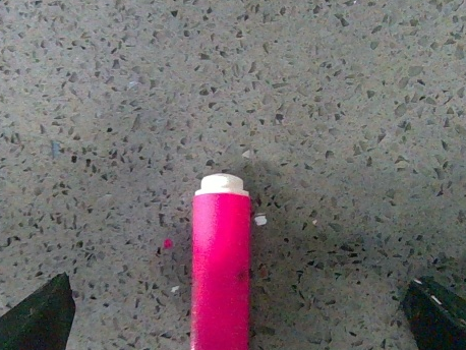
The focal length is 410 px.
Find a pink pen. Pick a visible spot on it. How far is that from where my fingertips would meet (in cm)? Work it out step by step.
Where the fingertips would meet: at (230, 288), depth: about 10.0 cm
Pink pen: at (222, 201), depth: about 10.3 cm
Forward = object depth - fingertip depth = 10.3 - 10.0 = 0.3 cm
Right of the fingertips: about -0.2 cm
Down from the fingertips: about -2.1 cm
Straight-line distance = sqrt(forward^2 + right^2 + down^2) = sqrt(0.3^2 + (-0.2)^2 + (-2.1)^2) = 2.1 cm
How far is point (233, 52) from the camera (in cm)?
12.4
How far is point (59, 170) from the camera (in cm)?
13.2
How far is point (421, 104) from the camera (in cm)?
11.0
